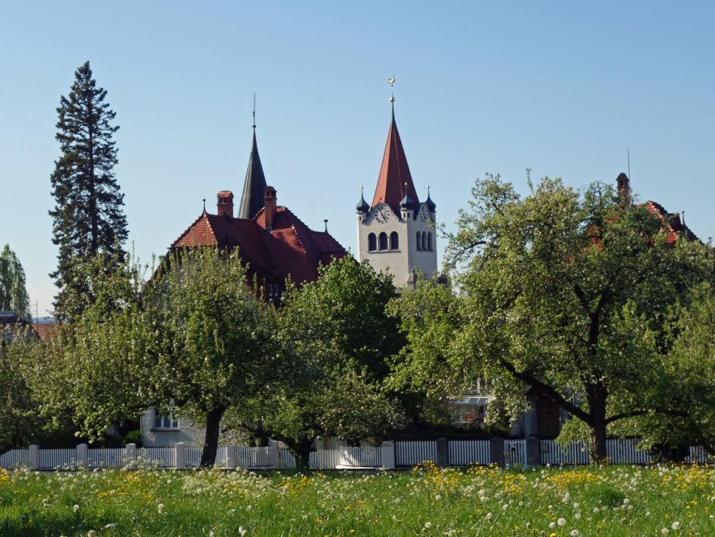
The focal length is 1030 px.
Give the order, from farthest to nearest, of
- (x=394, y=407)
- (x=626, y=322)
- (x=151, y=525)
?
(x=394, y=407), (x=626, y=322), (x=151, y=525)

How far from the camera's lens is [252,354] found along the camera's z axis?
28.9 metres

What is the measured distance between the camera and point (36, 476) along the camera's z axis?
21.0 metres

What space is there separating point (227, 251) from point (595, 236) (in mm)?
44674

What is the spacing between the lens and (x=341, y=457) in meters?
41.3

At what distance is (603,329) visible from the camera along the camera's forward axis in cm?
2628

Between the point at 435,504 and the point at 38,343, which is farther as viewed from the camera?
the point at 38,343

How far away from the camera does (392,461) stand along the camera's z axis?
134ft

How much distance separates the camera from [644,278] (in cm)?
2573

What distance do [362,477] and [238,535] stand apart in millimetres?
8982

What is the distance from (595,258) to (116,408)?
1368 cm

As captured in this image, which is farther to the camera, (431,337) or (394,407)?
(394,407)

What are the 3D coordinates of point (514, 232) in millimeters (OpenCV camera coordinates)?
(3953, -910, 25906)

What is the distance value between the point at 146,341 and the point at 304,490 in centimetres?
1356

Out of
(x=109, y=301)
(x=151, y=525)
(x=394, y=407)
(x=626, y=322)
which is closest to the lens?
(x=151, y=525)

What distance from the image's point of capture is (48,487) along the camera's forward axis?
59.1 ft

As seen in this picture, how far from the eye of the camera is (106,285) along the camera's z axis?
30.6m

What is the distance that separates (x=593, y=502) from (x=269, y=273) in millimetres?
58057

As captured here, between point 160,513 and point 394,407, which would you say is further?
point 394,407

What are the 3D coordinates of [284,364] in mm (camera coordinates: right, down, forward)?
(-2060, 2683, 28906)

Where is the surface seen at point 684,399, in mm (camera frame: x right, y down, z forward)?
(8438, 3366, 26531)

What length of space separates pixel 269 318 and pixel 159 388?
3814mm

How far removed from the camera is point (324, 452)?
4128 cm
